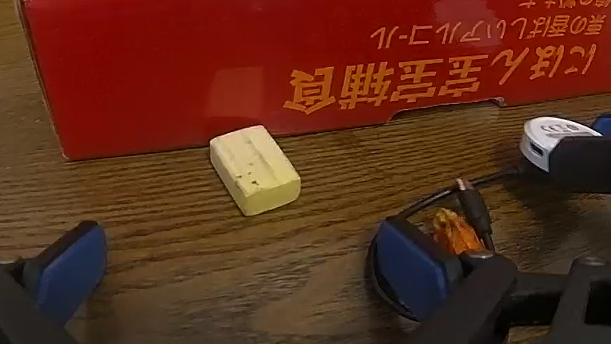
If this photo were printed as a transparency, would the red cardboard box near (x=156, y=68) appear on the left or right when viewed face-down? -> Right.
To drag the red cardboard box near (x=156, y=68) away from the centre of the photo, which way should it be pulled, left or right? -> Left.
